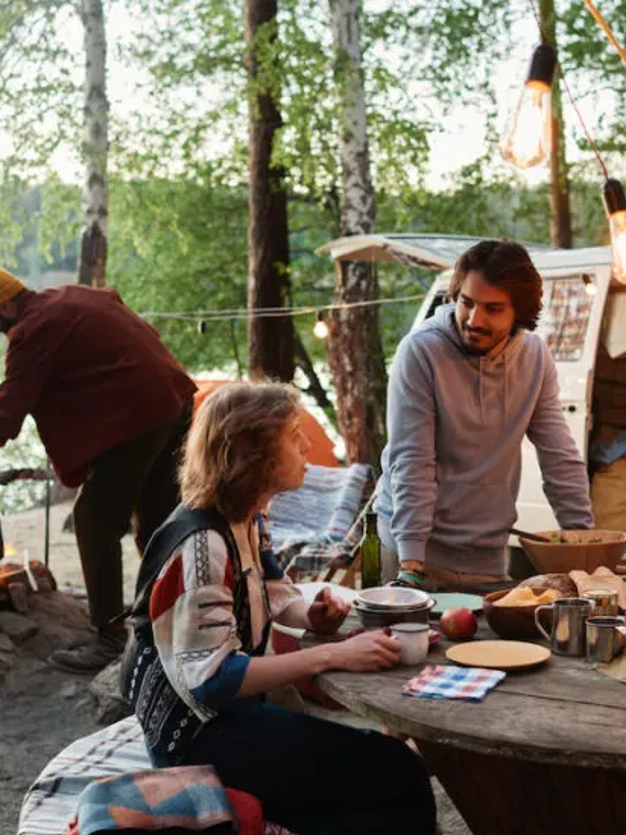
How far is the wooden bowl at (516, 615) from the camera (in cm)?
287.7
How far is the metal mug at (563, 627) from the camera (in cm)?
273.0
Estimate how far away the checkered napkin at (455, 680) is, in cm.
250.8
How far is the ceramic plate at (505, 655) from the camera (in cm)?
268.0
